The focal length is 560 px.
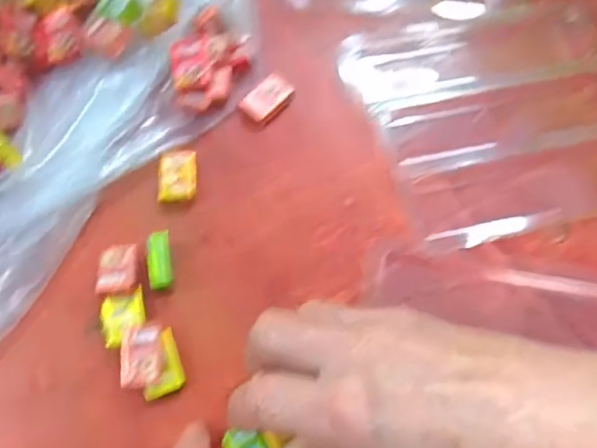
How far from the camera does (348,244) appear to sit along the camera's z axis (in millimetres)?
280

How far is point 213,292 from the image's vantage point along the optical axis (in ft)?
0.874

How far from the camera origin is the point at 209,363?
0.256m

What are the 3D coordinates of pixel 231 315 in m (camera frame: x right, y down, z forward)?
(-0.032, 0.043, 0.264)

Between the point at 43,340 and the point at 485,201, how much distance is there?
22.9 cm

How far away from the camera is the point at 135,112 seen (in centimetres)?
28.2

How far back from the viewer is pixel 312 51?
0.301m

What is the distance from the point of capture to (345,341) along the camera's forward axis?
0.203 meters

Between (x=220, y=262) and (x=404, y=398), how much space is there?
121 millimetres

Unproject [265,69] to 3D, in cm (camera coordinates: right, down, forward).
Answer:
(-1.8, -8.2, 29.8)

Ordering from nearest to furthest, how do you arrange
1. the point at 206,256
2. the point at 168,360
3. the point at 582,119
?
the point at 168,360 → the point at 206,256 → the point at 582,119

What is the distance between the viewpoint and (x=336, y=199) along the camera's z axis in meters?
0.286

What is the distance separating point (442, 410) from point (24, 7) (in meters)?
0.272

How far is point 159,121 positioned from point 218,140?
0.105 feet

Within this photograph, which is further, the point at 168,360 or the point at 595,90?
the point at 595,90

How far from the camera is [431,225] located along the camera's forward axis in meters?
0.293

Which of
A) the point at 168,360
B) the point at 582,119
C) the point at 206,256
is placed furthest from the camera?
the point at 582,119

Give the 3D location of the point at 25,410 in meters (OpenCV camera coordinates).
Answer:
(-0.124, 0.085, 0.247)

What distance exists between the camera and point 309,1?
30.8 cm

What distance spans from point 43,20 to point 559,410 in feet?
0.957

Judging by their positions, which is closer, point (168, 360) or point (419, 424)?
point (419, 424)

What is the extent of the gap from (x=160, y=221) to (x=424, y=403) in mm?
155

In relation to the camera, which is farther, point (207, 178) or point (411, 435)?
point (207, 178)
